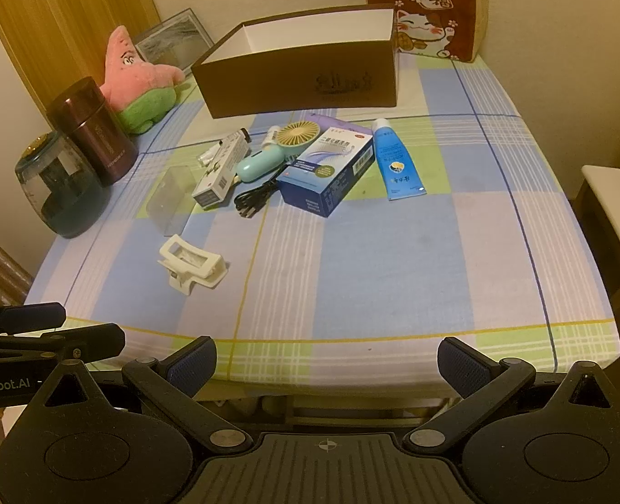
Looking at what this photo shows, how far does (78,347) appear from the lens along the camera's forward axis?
0.137 m

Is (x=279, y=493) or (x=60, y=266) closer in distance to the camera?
(x=279, y=493)

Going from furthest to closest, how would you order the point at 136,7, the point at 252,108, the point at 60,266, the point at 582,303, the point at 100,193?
the point at 136,7 → the point at 252,108 → the point at 100,193 → the point at 60,266 → the point at 582,303

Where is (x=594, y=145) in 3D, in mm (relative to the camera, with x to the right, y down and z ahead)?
(1014, -393, 865)

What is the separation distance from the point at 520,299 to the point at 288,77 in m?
0.453

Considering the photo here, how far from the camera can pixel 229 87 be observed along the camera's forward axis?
0.529 m

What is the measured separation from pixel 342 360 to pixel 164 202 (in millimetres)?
300

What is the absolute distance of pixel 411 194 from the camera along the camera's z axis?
381 mm

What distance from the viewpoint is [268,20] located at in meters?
0.620

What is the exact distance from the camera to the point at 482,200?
0.355 m

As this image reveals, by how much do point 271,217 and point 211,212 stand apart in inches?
3.54

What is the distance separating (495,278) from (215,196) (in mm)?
333

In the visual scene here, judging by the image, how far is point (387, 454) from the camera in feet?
0.170

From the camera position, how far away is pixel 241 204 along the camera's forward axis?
403 millimetres

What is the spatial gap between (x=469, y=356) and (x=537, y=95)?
1.070m

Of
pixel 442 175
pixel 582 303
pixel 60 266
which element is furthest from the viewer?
pixel 60 266

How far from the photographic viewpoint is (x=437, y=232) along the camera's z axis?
0.342 m

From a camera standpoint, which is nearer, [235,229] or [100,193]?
[235,229]

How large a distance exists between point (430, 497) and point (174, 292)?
37.0cm

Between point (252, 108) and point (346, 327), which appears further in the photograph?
point (252, 108)

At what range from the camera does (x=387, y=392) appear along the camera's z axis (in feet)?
0.874

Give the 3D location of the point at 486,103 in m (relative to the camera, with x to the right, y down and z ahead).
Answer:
(0.288, -0.248, 0.473)

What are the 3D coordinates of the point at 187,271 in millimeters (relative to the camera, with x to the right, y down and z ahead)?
(-130, 20, 347)
